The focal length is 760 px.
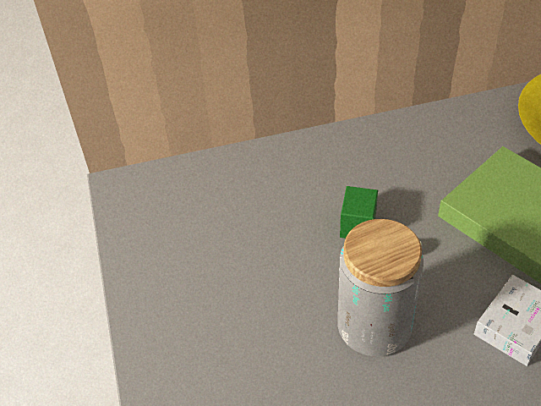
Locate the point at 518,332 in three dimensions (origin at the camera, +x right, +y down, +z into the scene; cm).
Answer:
(28.2, 14.7, 85.4)

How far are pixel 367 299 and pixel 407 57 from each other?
58.6 centimetres

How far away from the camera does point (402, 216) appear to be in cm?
101.2

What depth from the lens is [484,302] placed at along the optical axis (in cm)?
91.7

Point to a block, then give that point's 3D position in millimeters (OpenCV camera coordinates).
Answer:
(357, 208), at (110, 7, 961)

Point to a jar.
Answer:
(379,286)

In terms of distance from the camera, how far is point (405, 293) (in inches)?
30.85

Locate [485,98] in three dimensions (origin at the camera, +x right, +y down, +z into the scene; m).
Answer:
(0.331, -0.161, 1.161)

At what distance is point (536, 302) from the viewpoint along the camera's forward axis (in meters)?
0.88

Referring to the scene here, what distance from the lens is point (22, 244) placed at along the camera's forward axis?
73.69 inches

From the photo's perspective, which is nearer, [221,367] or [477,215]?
[221,367]

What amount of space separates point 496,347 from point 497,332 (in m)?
0.03

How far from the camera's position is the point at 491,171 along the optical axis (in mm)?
1015

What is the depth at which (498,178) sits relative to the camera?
100.6 centimetres

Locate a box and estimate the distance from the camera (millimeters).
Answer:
(519, 319), 866 millimeters

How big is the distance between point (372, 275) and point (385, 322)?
0.08 m

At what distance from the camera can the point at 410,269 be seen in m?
0.77

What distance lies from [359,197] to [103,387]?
0.88 meters
